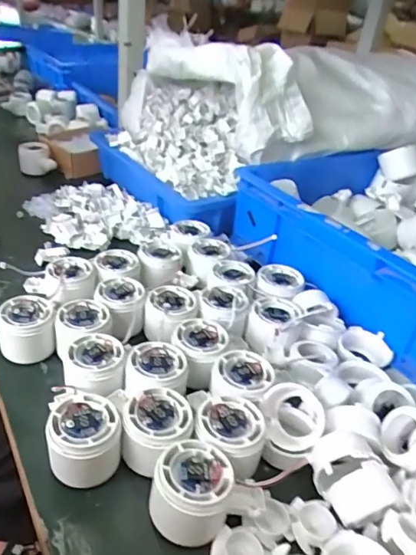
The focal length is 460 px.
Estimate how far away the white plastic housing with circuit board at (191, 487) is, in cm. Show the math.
Opposite edges: (191, 439), (191, 547)
Actual span ~ 8.2 cm
Span in the image = 547 - 439 = 108 px
Distance from the camera = focal length * actual span / span in the image = 460 * 8.2 / 108 = 34.9 cm
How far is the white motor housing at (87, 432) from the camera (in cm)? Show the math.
Opposite edges: (83, 391), (83, 489)
Actual span ~ 8.1 cm
Span in the image = 489 - 391 = 98 px
Distance from the camera = focal length * actual span / span in the image = 460 * 8.1 / 98 = 38.0 cm
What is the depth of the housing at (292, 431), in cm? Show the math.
Opposite edges: (288, 382), (287, 469)
Actual span ~ 7.7 cm
Span in the image = sqrt((288 - 287)**2 + (469 - 382)**2) = 87 px
Distance from the camera = focal length * actual span / span in the image = 460 * 7.7 / 87 = 40.7 cm
